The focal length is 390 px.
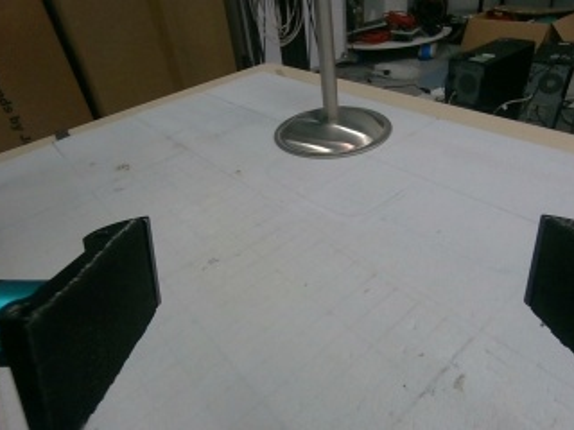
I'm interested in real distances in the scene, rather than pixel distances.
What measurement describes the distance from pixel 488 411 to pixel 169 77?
2123mm

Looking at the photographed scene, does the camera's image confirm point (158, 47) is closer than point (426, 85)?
Yes

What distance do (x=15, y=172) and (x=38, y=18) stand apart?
1547 millimetres

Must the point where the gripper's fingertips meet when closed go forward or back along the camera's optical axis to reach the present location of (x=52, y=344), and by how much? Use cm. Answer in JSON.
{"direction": "back", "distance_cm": 5.3}

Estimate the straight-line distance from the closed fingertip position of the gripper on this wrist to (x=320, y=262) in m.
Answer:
0.20

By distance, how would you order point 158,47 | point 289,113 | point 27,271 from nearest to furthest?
1. point 27,271
2. point 289,113
3. point 158,47

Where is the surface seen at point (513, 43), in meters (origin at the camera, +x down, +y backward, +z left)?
(-0.763, -1.690, -1.011)

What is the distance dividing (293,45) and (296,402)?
1624mm

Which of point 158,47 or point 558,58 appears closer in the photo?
point 558,58

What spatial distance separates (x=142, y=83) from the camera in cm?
195.0

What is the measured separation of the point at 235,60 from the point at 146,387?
229.1 centimetres

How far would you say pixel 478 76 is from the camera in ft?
5.12

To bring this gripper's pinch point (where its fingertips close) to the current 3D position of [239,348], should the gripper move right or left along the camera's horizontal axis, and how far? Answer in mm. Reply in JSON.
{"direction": "left", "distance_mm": 43}

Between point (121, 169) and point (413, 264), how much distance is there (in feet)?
1.22

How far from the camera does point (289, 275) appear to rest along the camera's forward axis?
298 mm

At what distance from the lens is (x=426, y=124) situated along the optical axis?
0.48 meters

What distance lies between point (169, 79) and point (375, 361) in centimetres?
207.2

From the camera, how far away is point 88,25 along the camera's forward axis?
172.3cm

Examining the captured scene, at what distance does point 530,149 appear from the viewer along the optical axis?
39.6 centimetres

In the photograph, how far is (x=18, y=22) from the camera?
5.376ft

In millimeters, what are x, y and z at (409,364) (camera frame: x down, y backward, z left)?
(88, -225, -72)

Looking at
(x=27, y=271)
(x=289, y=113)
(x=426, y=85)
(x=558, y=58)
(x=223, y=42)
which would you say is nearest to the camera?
(x=27, y=271)

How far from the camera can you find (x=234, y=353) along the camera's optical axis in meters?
0.25

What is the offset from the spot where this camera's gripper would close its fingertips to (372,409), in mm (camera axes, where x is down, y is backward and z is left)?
(98, -96, -34)

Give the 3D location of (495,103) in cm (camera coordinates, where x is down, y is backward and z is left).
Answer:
(-48.4, -164.5, -90.3)

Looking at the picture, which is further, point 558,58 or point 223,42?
point 223,42

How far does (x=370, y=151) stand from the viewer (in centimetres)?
43.9
